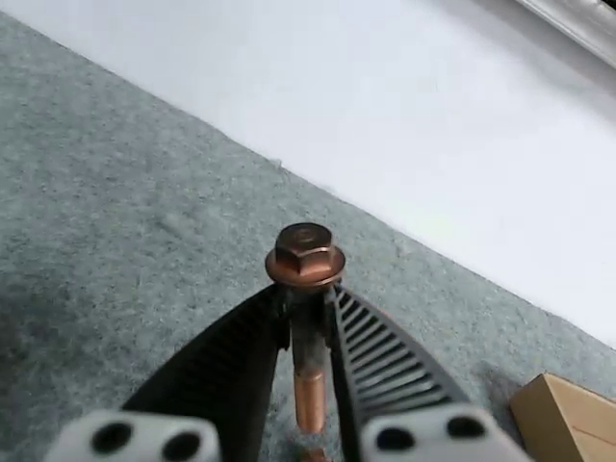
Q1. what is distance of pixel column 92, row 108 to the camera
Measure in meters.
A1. 0.380

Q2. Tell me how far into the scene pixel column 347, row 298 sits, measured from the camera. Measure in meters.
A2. 0.118

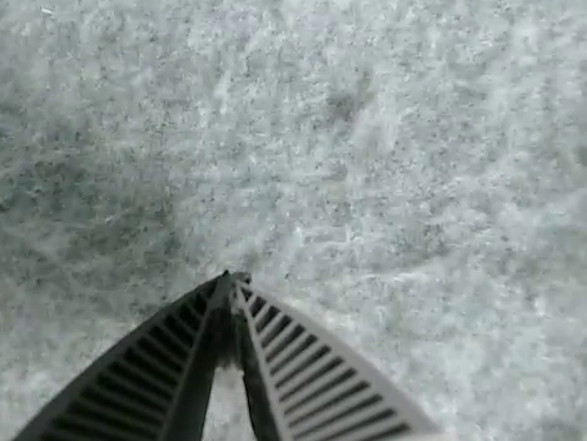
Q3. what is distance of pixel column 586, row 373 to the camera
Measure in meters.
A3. 0.158

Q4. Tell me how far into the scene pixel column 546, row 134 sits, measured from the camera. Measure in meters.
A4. 0.157

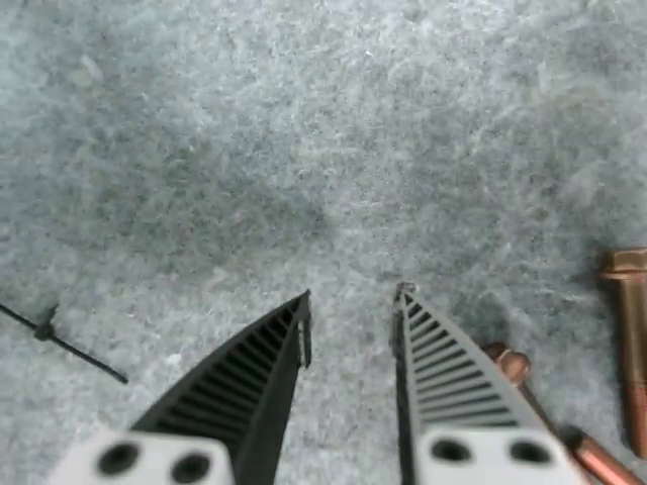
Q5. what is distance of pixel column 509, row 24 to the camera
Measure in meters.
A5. 0.178

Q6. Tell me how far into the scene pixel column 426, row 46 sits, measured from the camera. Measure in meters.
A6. 0.176

